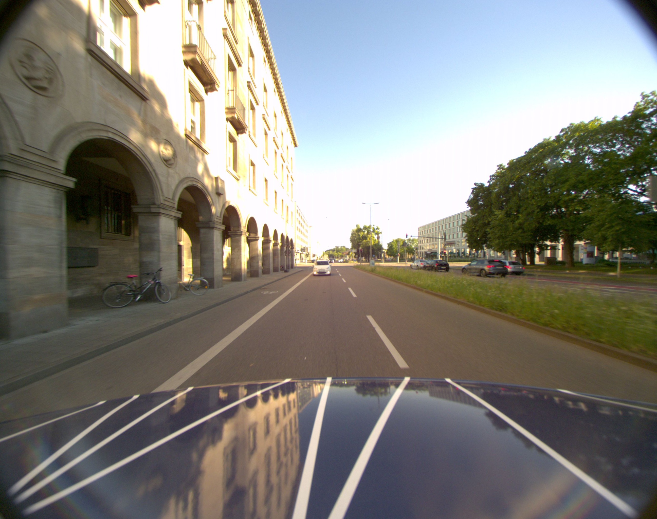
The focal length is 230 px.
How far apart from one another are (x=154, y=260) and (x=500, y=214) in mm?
32965

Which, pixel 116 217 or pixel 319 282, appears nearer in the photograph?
pixel 116 217

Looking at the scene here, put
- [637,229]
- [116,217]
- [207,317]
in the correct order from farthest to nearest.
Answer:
[637,229] > [116,217] > [207,317]

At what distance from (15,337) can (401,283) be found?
44.3 feet

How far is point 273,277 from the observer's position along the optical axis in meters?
19.6

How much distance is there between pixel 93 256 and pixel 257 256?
1026 centimetres

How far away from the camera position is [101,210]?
9.22 m

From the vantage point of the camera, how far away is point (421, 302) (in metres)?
8.34

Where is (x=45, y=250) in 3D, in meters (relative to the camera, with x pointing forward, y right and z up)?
(4.64, -5.72, 0.23)

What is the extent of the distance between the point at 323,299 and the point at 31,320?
7531 mm

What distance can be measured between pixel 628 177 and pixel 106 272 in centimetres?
3341

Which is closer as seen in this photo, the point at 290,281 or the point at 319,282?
the point at 319,282

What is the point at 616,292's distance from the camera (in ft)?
35.7

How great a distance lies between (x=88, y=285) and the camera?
28.8 ft

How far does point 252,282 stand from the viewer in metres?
15.2

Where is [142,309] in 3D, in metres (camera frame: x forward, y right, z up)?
(7.30, -5.94, -1.50)

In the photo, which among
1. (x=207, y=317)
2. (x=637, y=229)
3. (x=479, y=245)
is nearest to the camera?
(x=207, y=317)

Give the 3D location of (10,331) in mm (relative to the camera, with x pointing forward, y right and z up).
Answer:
(4113, -5689, -1228)

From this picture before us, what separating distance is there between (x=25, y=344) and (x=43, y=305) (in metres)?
0.73

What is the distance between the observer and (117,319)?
6.13 metres

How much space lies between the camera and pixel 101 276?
364 inches

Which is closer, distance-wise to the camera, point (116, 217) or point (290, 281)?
point (116, 217)

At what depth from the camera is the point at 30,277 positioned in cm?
441
